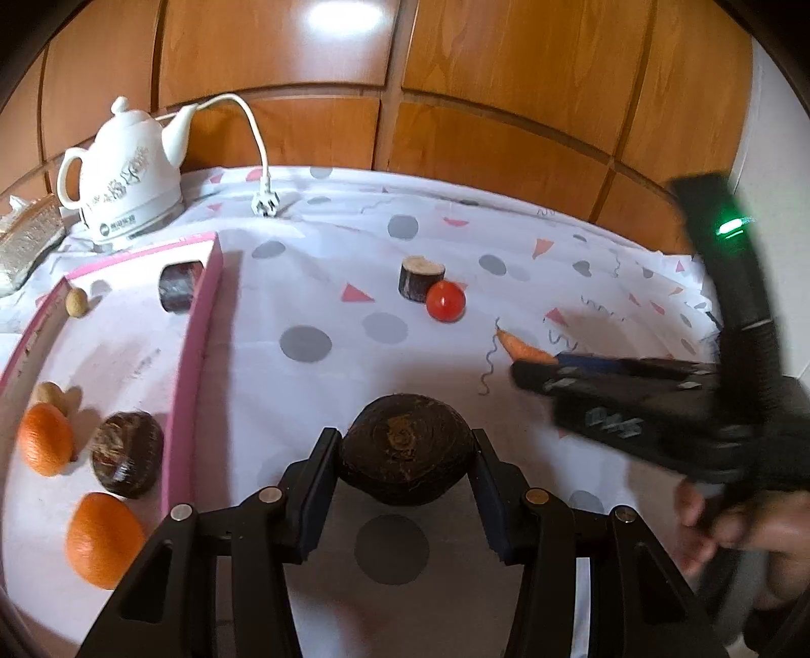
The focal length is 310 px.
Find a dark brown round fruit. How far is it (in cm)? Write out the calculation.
Pixel: (406, 448)
Opposite edges: (354, 420), (459, 478)
Size in the image = sqrt((459 - 354)^2 + (478 - 420)^2) = 120 px
Actual size ≈ 4.3 cm
Depth = focal length * actual size / size in the image = 310 * 4.3 / 120 = 11.1 cm
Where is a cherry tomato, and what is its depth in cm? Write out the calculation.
Pixel: (445, 300)
Opposite edges: (445, 280), (445, 322)
Size in the image = 322 - 280 = 42 px
Actual size ≈ 3.0 cm
Depth = focal length * actual size / size in the image = 310 * 3.0 / 42 = 22.1 cm
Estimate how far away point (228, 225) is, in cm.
24.6
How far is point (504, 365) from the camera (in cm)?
19.9
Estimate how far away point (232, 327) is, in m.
0.175
